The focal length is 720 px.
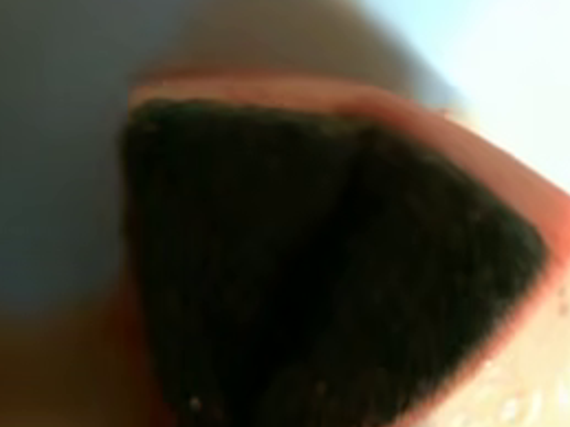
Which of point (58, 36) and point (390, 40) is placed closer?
point (58, 36)

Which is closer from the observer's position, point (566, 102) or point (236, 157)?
point (236, 157)

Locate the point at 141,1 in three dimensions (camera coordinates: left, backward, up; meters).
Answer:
(0.019, -0.094, 0.028)

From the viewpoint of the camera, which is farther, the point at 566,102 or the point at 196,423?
the point at 566,102

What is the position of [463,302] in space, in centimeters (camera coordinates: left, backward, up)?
(-2.6, -10.5, -1.3)

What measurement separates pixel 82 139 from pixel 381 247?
43 millimetres

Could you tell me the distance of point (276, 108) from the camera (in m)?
0.098

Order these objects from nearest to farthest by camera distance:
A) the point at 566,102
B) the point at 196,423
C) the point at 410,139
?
the point at 196,423 → the point at 410,139 → the point at 566,102

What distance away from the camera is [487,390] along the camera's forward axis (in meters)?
0.125

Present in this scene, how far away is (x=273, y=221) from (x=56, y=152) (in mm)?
30

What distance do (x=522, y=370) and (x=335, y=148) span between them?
59 millimetres

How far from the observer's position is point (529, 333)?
12.9 centimetres

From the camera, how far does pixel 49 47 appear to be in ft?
0.295

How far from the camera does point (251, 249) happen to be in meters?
0.092

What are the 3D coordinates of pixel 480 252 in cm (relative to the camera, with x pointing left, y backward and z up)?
(-2.9, -10.7, -0.6)

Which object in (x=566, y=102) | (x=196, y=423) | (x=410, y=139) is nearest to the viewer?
(x=196, y=423)

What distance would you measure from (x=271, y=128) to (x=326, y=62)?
0.019 m

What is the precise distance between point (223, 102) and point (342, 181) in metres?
0.019

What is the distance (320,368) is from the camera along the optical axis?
0.093 metres

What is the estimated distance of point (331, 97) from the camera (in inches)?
4.12

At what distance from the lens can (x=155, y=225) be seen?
9.2 centimetres

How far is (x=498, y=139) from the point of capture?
0.405 ft
